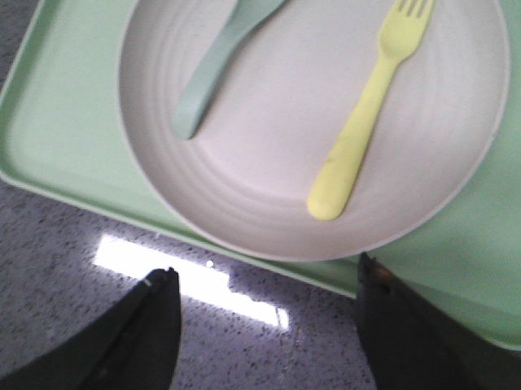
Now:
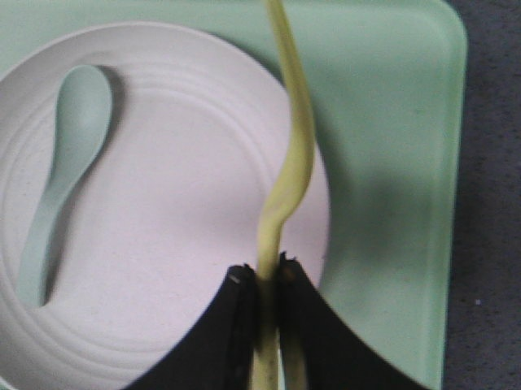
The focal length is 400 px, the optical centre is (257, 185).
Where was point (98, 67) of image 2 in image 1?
out of view
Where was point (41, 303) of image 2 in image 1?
[189, 136]
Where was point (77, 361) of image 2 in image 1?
[209, 198]
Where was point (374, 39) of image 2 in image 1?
out of view
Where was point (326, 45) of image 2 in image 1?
out of view
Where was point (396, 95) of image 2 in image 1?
out of view
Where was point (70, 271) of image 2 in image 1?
[224, 112]
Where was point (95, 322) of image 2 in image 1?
[236, 165]
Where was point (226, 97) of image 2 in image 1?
out of view
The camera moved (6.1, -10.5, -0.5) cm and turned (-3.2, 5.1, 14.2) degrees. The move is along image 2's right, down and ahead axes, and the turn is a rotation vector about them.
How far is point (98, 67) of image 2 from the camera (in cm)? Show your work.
Same point in image 1: out of view, so can't triangulate
Estimated depth ≈ 25.8 cm
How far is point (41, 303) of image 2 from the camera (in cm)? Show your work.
Same point in image 1: (189, 136)
Lens distortion: small
Without the rotation = (189, 136) rotated by (3.2, -5.1, -14.2) degrees = (138, 135)
Parallax in y = 135 - 303 = -168 px
Pixels from centre = 135 - 185 = -50 px
Depth = (focal length * move down - pixels from centre * move ahead) / parallax = (400 * (-10.5) - (-50) * (-0.5)) / (-168) = (-4200 - 25) / (-168) = -4225 / (-168) = 25.1 cm
